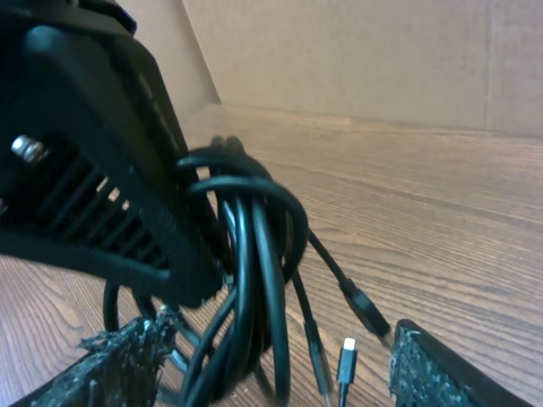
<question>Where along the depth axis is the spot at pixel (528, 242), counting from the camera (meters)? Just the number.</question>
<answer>0.343</answer>
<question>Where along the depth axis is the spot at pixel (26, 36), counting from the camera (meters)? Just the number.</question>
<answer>0.075</answer>
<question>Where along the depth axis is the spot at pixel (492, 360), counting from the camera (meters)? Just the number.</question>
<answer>0.275</answer>
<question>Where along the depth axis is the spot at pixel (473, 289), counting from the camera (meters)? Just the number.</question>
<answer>0.324</answer>
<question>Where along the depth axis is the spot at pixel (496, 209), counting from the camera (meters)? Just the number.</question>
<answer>0.388</answer>
